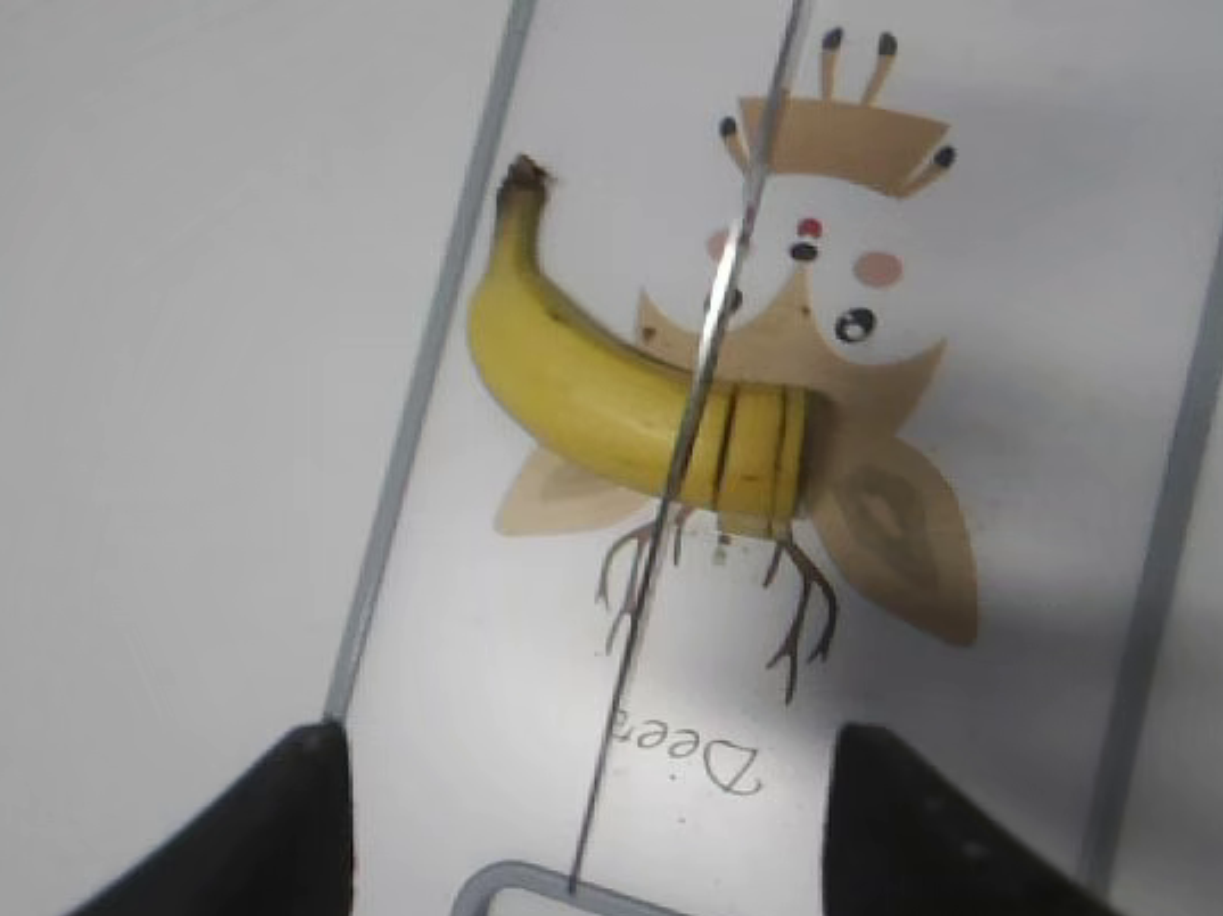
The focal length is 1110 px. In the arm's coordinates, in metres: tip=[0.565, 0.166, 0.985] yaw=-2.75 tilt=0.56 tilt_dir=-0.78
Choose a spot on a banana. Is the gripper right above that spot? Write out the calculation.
Banana: pixel (595, 399)
Spot straight below the gripper: (745, 741)
Error right in the picture ≈ -0.034 m
Error up in the picture ≈ 0.090 m
Picture right, in the arm's axes = (cos(yaw), sin(yaw)) = (cos(-2.75), sin(-2.75)) = (-0.924, -0.382)
Picture up, in the arm's axes = (-sin(yaw), cos(yaw)) = (0.382, -0.924)
Move = error right × picture right + error up × picture up = -0.034 × (-0.924, -0.382) + 0.090 × (0.382, -0.924) = (0.066, -0.070) m
Goal = tip + move = (0.565, 0.166) + (0.066, -0.070) = (0.631, 0.096) m
Distance to move = √(0.066² + (-0.070)²) = 0.096 m
Lined up (within 0.02 m)? 0.096 ≥ 0.02, so no
